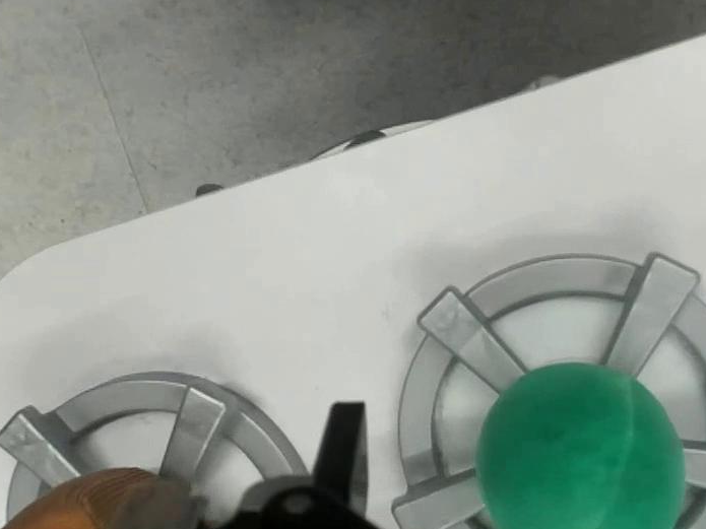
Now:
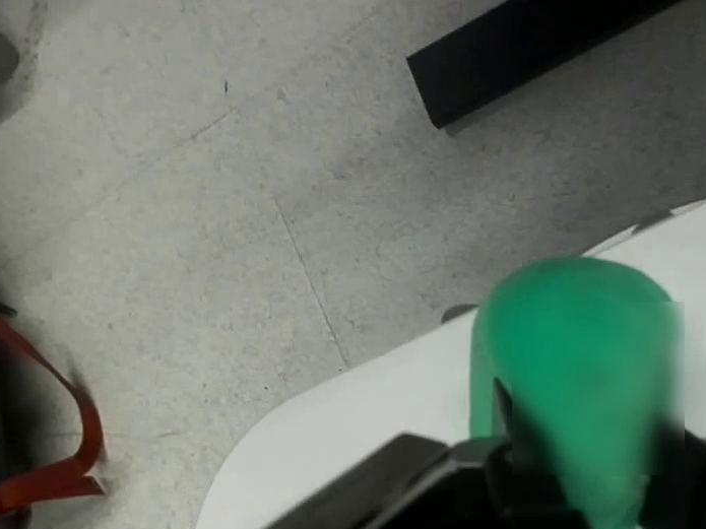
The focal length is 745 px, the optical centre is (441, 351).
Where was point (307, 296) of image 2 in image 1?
[110, 135]
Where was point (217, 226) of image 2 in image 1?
[14, 45]
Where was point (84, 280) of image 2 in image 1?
out of view
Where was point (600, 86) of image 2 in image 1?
out of view
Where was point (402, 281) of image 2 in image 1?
[208, 134]
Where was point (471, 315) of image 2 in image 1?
[202, 196]
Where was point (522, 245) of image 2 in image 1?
[325, 116]
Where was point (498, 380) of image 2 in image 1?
moved
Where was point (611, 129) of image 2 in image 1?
[416, 18]
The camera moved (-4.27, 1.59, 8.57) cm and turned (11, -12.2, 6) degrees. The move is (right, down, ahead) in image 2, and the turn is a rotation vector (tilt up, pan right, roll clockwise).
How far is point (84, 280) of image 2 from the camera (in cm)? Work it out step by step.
Match in image 1: out of view, so can't triangulate
Depth by eye: about 83.7 cm
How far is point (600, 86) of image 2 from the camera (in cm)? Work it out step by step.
Match in image 1: out of view, so can't triangulate
Depth by eye: about 65.5 cm
